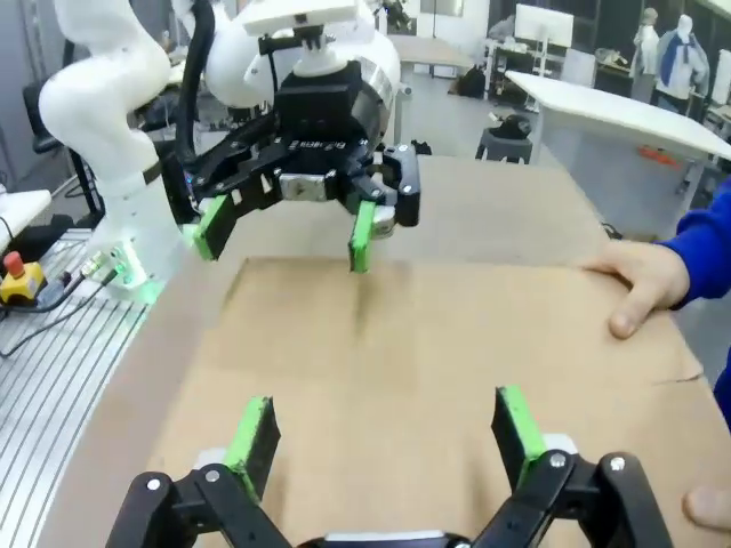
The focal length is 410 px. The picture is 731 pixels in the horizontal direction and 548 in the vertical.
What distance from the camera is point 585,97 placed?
1.505 metres

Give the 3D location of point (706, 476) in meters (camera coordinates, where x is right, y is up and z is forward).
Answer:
(0.192, -0.112, 0.162)

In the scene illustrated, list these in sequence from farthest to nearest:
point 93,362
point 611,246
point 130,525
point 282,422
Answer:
point 93,362 → point 611,246 → point 282,422 → point 130,525

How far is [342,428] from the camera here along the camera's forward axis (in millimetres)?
204

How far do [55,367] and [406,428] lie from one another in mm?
580

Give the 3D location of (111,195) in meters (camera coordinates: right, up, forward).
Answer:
(-0.401, 0.134, 0.544)

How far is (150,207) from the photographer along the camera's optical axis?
584mm

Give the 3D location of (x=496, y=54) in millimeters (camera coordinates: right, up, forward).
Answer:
(1495, 2729, 4294)

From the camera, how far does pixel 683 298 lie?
0.285m

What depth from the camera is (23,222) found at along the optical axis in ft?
2.108

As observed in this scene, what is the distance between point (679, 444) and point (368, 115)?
307mm

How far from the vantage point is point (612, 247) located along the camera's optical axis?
312 millimetres

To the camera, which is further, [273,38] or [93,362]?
[93,362]

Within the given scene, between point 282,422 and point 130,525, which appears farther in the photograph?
point 282,422

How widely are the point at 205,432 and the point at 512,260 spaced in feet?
1.329

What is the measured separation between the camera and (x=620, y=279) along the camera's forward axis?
30.8 centimetres

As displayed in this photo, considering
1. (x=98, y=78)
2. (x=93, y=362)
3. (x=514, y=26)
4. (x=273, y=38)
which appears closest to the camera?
(x=273, y=38)

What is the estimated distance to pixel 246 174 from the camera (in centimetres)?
26.8

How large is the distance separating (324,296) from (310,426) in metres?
0.102

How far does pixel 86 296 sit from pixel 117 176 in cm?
23.3

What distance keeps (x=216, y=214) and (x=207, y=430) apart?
133mm

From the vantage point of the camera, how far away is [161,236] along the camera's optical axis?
2.043ft

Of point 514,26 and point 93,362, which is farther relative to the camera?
point 514,26
